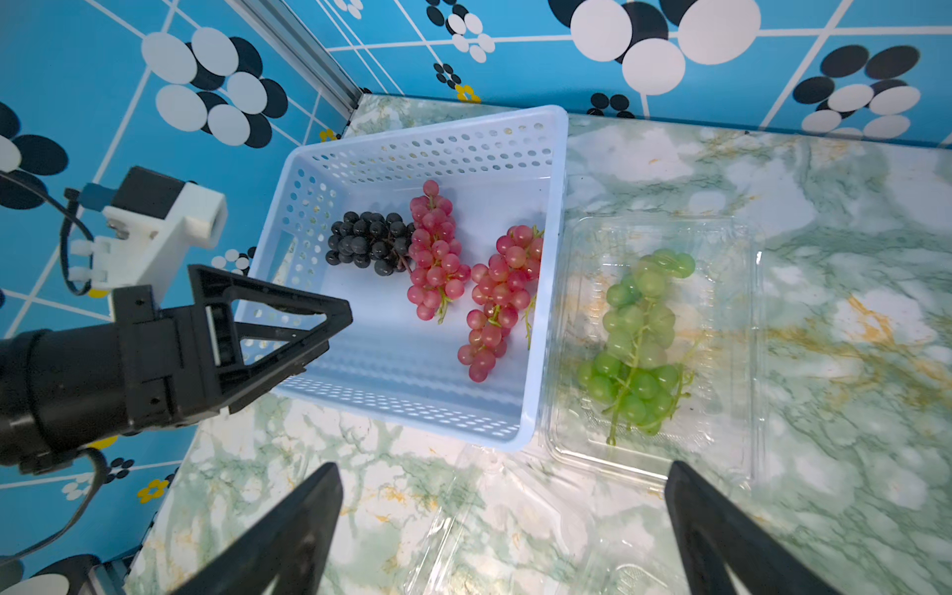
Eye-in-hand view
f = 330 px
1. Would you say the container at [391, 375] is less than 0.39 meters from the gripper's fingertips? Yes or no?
yes
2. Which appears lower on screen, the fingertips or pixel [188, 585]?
pixel [188, 585]
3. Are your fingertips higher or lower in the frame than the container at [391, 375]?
lower
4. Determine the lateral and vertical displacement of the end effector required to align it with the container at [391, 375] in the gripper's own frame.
0.111 meters left, then 0.145 meters down
